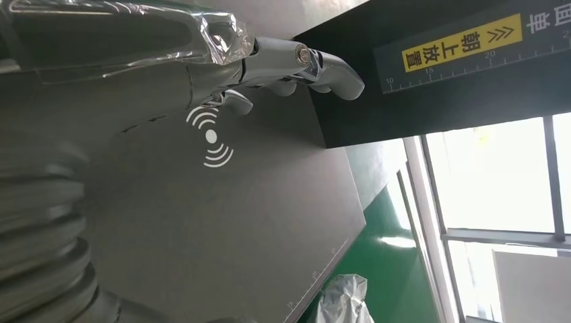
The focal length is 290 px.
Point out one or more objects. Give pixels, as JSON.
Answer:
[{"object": "plate", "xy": [223, 222]}]

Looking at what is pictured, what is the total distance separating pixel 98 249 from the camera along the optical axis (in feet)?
0.536

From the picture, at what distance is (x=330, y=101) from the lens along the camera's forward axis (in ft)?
1.140
